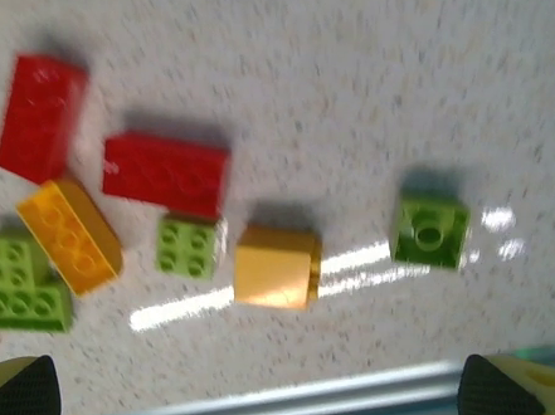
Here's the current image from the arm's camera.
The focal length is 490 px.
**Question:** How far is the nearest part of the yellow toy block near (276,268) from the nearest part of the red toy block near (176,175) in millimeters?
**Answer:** roughly 16 mm

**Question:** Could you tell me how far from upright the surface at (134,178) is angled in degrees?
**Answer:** roughly 89 degrees

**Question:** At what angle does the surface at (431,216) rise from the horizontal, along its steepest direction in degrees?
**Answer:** roughly 5 degrees

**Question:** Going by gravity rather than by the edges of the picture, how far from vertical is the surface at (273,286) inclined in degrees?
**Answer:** roughly 87 degrees

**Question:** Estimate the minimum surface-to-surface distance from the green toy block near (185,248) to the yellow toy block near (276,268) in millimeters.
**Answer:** roughly 14 mm

